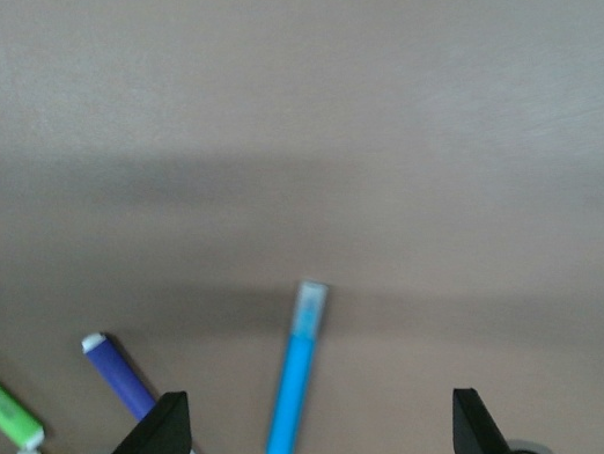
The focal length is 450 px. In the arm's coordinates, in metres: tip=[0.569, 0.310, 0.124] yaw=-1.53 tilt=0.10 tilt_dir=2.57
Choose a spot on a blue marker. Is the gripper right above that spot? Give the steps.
Blue marker: at (295, 394)
Spot straight below the gripper: (342, 291)
Offset right in the image: about -0.031 m
Offset up in the image: about -0.065 m
Image right, in the arm's axes = (cos(yaw), sin(yaw)) = (cos(-1.53), sin(-1.53)) = (0.041, -0.999)
Image up, in the arm's axes = (-sin(yaw), cos(yaw)) = (0.999, 0.041)
Move = offset right * image right + offset up * image up = -0.031 * (0.041, -0.999) + (-0.065) * (0.999, 0.041) = (-0.066, 0.028) m
New position = tip + move = (0.569, 0.310) + (-0.066, 0.028) = (0.503, 0.338) m
Length of the move = sqrt((-0.066)^2 + 0.028^2) = 0.072 m
Lined up (within 0.02 m)? 0.072 >= 0.02, so no
